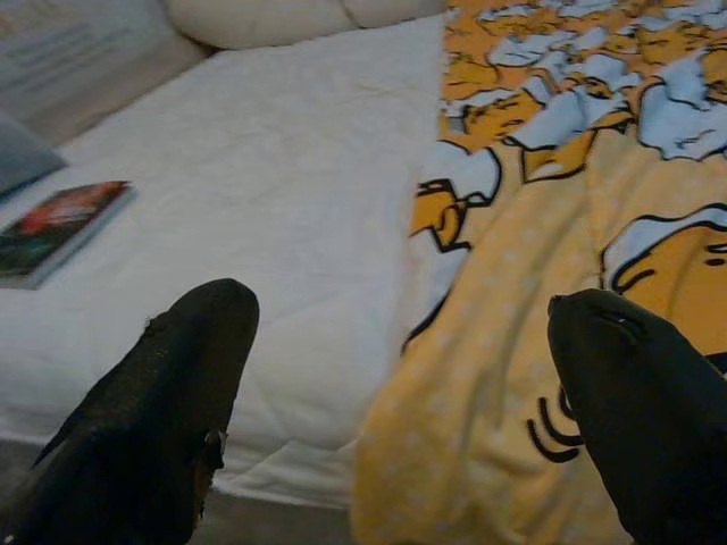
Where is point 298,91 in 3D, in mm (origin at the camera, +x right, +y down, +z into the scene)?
(-137, -356, 892)

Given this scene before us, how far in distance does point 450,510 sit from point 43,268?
19.47 inches

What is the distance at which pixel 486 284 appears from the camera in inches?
13.39

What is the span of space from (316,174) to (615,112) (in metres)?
0.343

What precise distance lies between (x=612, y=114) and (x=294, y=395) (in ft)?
1.364

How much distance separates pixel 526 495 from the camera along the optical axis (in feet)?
0.966

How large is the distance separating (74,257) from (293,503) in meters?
0.388

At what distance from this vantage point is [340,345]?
1.216ft

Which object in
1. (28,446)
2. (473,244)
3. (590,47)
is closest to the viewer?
(473,244)

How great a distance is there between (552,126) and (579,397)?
1.494 ft

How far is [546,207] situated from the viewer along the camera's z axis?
0.384 metres

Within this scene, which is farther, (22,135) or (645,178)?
(22,135)

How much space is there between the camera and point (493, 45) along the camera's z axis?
847 mm

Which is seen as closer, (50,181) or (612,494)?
(612,494)

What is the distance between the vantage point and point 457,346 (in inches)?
12.44

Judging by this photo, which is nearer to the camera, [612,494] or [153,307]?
[612,494]

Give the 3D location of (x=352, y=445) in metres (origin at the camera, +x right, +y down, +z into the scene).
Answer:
(-0.012, 0.125, 0.345)

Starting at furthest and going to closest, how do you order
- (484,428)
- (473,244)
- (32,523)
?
1. (473,244)
2. (484,428)
3. (32,523)

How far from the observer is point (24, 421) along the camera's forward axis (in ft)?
1.412

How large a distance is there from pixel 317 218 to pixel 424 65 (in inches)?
19.96

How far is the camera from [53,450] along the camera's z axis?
0.060m

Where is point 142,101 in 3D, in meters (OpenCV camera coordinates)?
(-0.520, -0.401, 1.060)

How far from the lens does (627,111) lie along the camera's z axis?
479mm
